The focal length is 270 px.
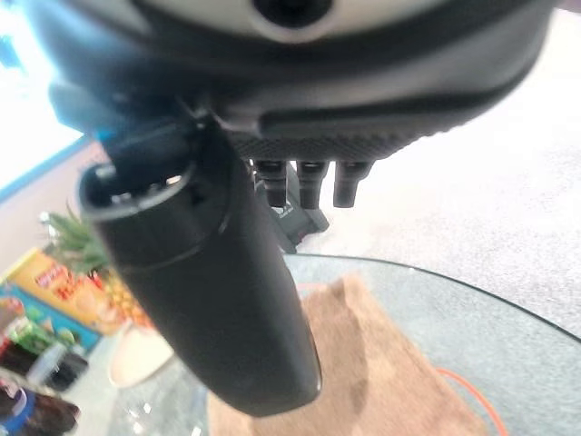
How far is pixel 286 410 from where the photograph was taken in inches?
3.56

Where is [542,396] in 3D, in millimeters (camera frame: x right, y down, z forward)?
(146, 97, 154)

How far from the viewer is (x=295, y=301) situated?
0.268ft

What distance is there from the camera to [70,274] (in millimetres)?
495

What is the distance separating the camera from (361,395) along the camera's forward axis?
7.17 inches

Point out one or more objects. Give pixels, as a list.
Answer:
- cloth (382,375)

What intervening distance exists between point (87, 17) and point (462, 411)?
0.214m

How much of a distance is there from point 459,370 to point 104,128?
232 mm

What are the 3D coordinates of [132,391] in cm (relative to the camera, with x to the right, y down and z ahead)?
(-19.4, 20.4, 34.3)

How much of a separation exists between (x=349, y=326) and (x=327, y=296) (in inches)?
1.61

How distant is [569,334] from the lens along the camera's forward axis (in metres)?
0.166

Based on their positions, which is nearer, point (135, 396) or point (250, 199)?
point (250, 199)

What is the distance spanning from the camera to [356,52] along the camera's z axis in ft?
0.147

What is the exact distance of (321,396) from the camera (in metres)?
0.196

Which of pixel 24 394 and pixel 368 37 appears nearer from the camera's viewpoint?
pixel 368 37

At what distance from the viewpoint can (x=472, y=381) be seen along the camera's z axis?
178mm

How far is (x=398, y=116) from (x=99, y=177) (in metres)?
0.058
